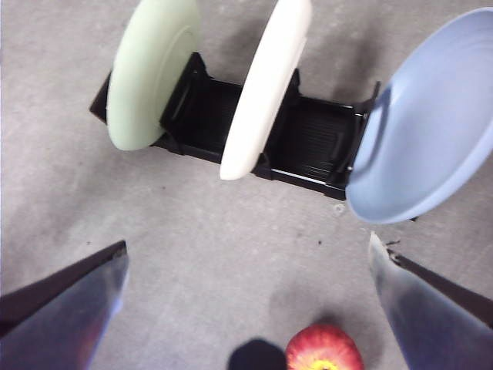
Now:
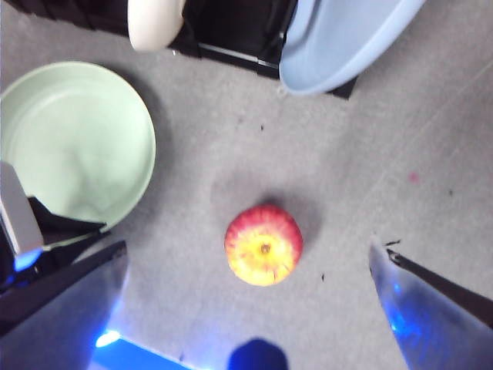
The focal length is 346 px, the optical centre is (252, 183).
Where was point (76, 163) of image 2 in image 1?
[150, 268]
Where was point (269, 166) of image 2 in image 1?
[327, 281]
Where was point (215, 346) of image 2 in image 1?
out of view
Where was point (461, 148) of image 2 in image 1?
out of view
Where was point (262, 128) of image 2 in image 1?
[319, 243]
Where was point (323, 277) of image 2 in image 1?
out of view
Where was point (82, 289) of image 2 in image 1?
on the gripper
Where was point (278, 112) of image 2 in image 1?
[335, 228]
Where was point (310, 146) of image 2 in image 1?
[368, 263]
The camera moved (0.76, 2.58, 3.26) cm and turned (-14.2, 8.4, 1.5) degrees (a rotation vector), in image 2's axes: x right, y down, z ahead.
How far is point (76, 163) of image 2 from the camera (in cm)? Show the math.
Same point in image 1: (150, 268)
Lens distortion: small
Corrected for the turn = (150, 268) rotated by (14.2, -8.4, -1.5) degrees = (97, 186)
Parallax in y = 186 - 163 = 23 px
Pixels from centre = 186 - 183 = 3 px
Depth = (focal length * move down - pixels from centre * move ahead) / parallax = (346 * 2.58 - 3 * 3.26) / 23 = (892.68 - 9.78) / 23 = 882.9 / 23 = 38.4 cm
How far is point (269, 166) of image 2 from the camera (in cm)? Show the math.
Same point in image 1: (327, 281)
Lens distortion: small
Corrected for the turn = (327, 281) rotated by (14.2, -8.4, -1.5) degrees = (274, 190)
Parallax in y = 190 - 166 = 24 px
Pixels from centre = 190 - 183 = 7 px
Depth = (focal length * move down - pixels from centre * move ahead) / parallax = (346 * 2.58 - 7 * 3.26) / 24 = (892.68 - 22.82) / 24 = 869.86 / 24 = 36.2 cm
